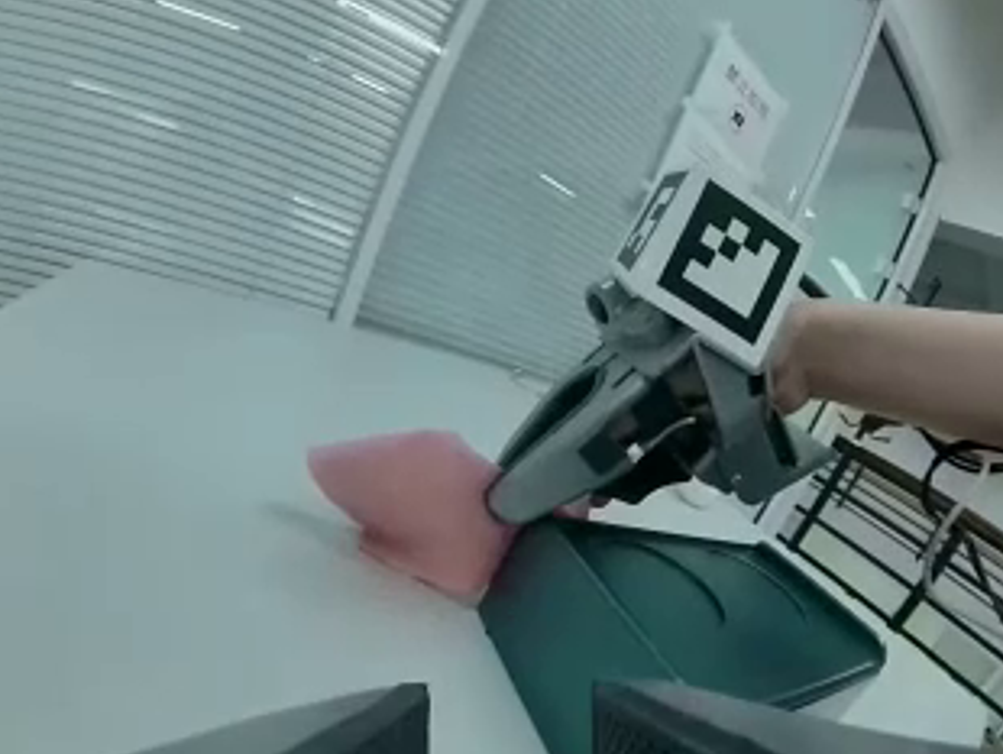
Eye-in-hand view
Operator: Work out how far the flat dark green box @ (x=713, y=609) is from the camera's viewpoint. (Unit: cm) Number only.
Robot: 25.3
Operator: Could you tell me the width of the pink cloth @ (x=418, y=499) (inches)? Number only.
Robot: 4.8
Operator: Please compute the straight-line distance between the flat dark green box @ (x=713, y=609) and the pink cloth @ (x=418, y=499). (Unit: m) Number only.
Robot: 0.174
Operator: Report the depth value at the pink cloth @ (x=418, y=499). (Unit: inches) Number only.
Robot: 10.3
